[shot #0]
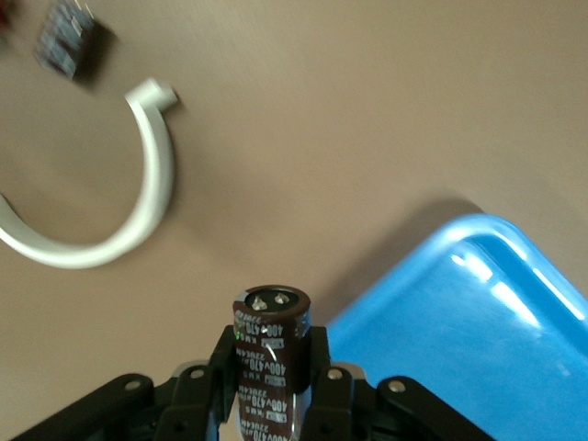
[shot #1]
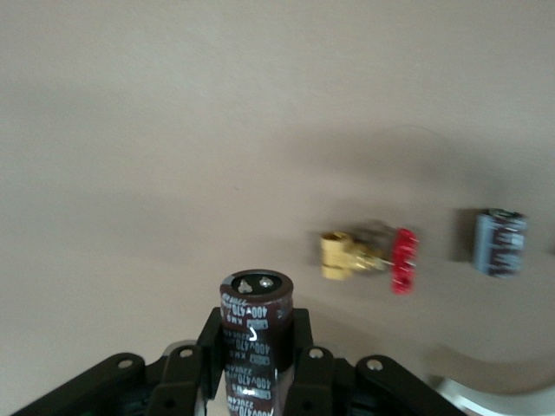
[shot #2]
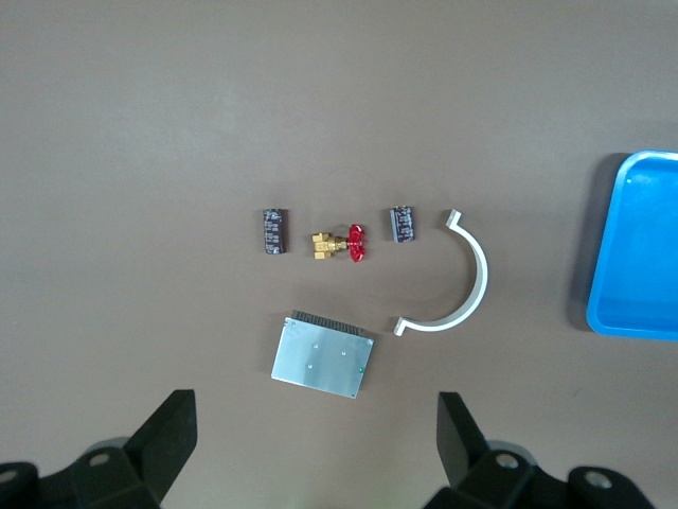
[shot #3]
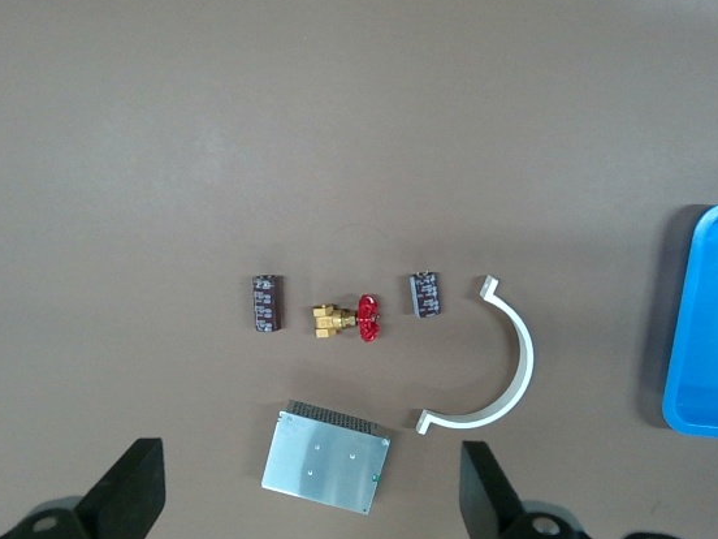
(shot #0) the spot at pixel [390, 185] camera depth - 26.8cm
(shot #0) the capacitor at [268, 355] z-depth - 12.8cm
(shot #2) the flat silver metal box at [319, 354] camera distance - 59.7cm
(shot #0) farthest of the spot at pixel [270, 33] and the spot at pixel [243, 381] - the spot at pixel [270, 33]
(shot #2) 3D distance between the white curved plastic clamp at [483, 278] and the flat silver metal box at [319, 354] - 26.1cm
